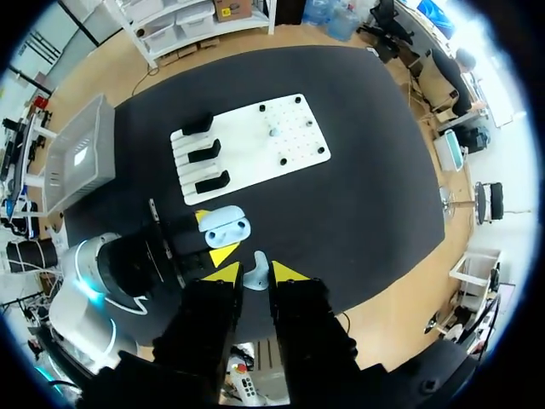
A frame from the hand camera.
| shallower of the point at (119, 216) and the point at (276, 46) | The point at (119, 216). |
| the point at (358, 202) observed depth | 335 mm. |
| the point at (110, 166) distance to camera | 308 mm. |
